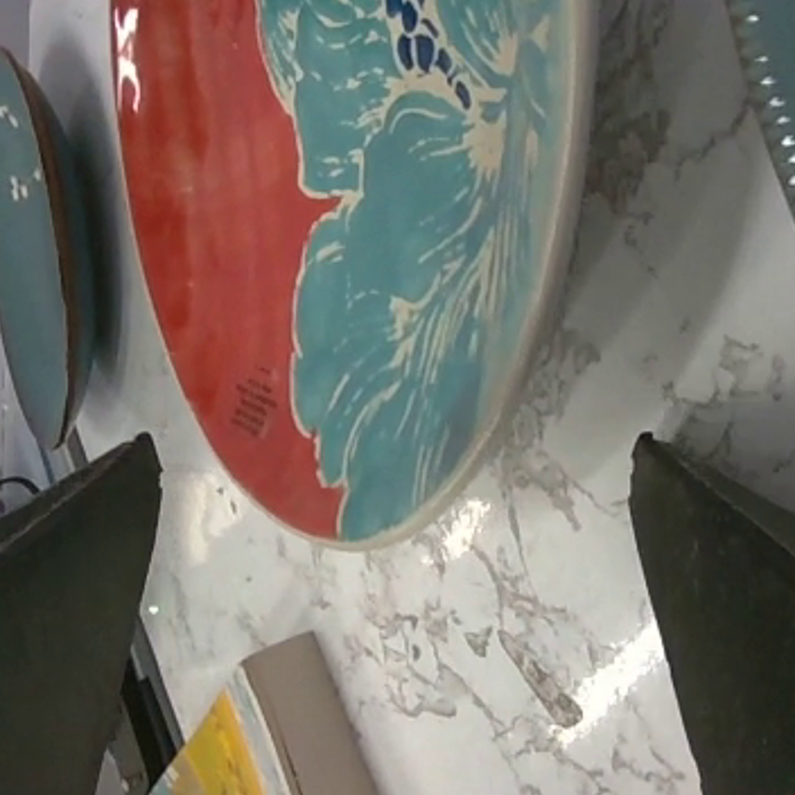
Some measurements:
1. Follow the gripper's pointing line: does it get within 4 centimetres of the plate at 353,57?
yes
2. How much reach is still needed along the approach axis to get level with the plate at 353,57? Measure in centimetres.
9.5 centimetres or so.
